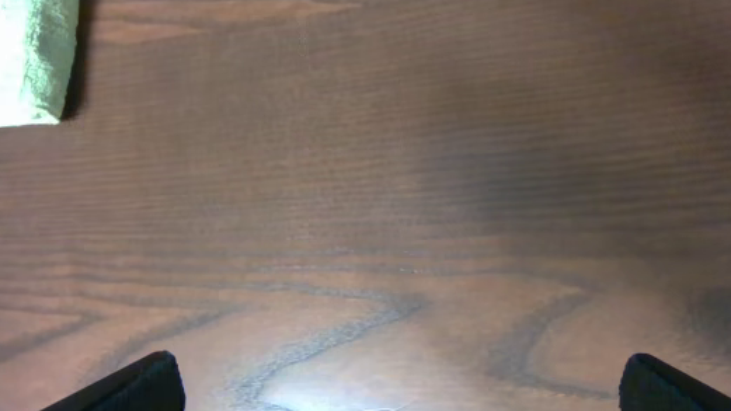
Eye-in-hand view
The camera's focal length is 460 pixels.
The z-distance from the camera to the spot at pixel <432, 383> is 22.4 cm.
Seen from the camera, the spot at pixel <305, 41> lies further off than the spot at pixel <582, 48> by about 4.1 cm.
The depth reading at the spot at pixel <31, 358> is 28.0 cm.
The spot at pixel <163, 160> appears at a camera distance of 28.9 cm.
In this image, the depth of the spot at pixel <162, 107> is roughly 29.8 cm.
